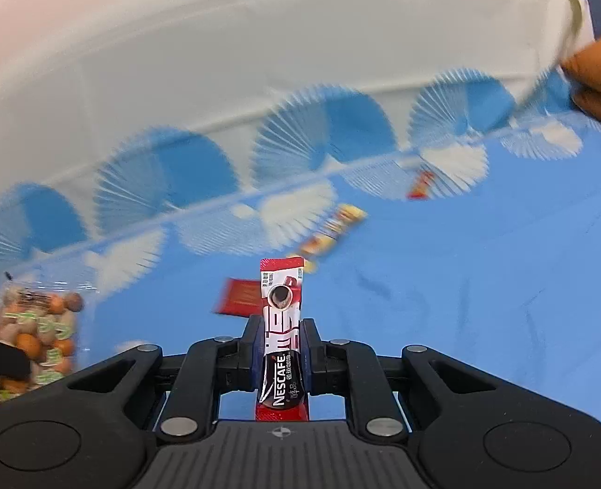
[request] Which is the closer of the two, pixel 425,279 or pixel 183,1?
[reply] I'd say pixel 425,279.
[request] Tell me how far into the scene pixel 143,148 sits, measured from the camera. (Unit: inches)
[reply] It's 21.3 inches away.
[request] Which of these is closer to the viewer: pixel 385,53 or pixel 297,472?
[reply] The closer one is pixel 297,472.
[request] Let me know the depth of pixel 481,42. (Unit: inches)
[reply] About 22.0 inches from the camera.
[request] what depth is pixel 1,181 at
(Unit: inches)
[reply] The camera is 19.2 inches from pixel 1,181.
